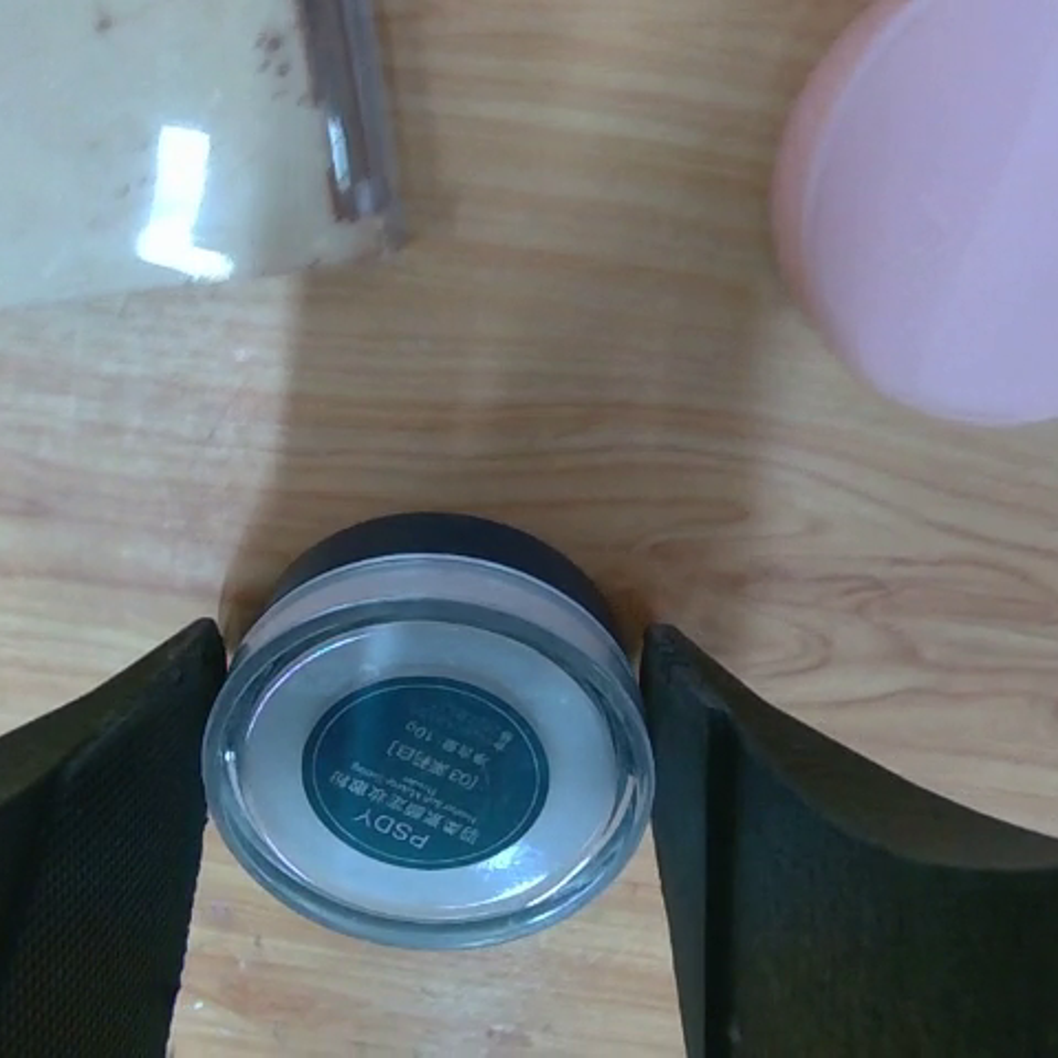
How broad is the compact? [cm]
5.9
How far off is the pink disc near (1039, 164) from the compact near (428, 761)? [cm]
10.4
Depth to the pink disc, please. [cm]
10.5
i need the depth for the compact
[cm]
13.0
